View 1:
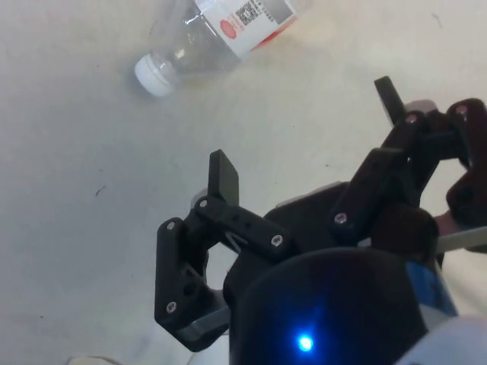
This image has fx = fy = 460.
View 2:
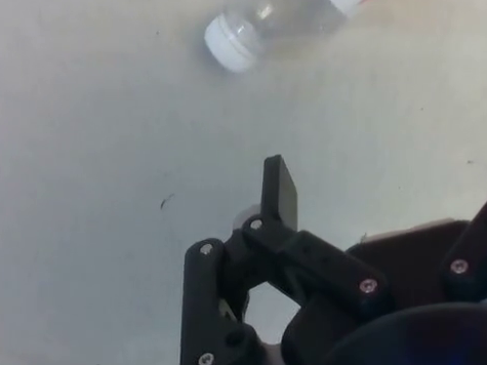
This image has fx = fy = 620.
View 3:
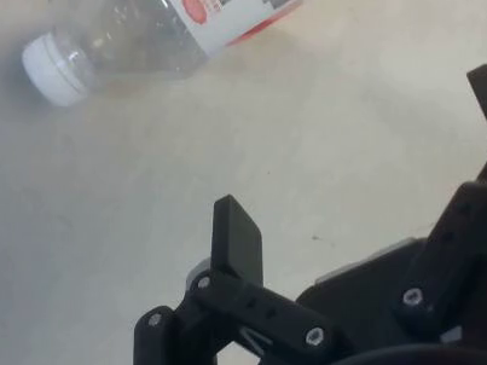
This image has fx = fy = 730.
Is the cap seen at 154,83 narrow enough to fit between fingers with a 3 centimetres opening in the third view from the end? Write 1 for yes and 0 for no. 1
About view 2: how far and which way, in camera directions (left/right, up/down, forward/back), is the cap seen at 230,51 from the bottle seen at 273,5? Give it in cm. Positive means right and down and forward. (-2.5, +1.9, +1.6)
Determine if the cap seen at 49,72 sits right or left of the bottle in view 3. left
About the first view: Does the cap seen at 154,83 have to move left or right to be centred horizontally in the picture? right
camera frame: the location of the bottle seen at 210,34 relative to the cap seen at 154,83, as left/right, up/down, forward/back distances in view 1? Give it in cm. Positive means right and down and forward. (+4.3, -2.5, -3.3)
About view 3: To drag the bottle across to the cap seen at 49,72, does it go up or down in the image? down
